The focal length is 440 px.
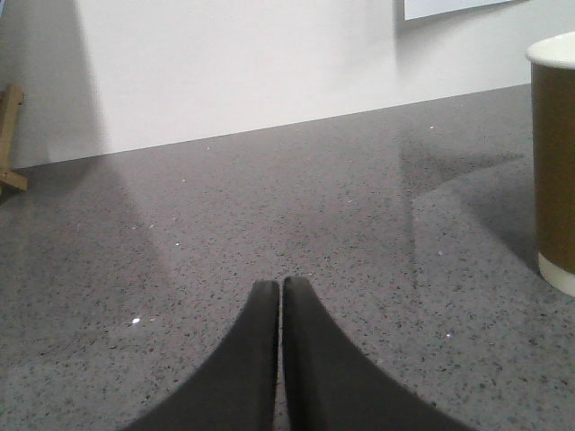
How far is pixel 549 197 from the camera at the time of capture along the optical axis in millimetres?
239

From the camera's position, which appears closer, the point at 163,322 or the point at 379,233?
the point at 163,322

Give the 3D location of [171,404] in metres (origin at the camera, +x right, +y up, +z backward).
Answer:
(-0.016, -0.030, -0.065)

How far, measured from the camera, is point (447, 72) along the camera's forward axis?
622 mm

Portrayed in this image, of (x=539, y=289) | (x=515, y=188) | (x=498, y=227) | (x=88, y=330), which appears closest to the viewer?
(x=539, y=289)

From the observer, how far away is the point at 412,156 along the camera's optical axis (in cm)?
44.6

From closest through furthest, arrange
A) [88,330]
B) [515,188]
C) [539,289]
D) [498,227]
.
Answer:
[539,289] → [88,330] → [498,227] → [515,188]

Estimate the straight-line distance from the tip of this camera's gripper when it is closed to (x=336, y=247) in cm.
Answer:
20.1

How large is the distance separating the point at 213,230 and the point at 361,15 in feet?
1.26

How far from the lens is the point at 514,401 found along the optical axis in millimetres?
191

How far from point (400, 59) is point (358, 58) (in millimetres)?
57

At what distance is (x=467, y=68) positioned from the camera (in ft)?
2.04

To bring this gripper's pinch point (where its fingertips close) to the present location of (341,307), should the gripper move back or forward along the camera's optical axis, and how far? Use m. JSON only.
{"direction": "forward", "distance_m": 0.138}

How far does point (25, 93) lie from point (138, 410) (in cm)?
55.3

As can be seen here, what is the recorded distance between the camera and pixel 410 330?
235mm

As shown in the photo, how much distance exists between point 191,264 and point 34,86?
0.45m

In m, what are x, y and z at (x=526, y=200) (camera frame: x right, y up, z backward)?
(0.185, -0.003, -0.337)

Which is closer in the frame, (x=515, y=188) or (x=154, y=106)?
(x=515, y=188)

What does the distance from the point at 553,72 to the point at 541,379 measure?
139 millimetres

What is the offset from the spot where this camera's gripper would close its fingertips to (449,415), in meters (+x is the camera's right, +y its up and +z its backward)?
(0.071, -0.063, -0.069)

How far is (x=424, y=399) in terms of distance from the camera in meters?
0.20

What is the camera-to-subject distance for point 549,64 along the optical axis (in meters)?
0.21

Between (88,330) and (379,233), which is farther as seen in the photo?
(379,233)

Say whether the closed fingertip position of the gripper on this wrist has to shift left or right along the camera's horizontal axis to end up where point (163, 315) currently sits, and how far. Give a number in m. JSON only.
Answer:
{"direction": "left", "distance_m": 0.074}

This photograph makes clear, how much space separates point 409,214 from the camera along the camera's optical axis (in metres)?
0.34

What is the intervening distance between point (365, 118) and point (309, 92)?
0.10 metres

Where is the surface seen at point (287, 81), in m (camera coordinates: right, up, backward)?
(0.011, 0.162, -0.622)
